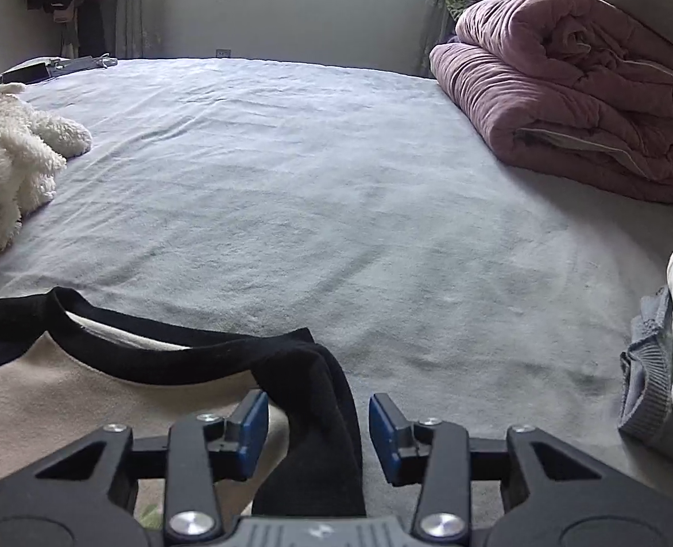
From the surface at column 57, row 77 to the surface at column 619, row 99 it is 55.0in.
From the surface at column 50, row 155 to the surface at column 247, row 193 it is 7.8in.
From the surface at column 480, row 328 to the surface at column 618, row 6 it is 24.8in.
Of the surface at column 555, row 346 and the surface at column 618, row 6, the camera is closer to the surface at column 555, row 346.
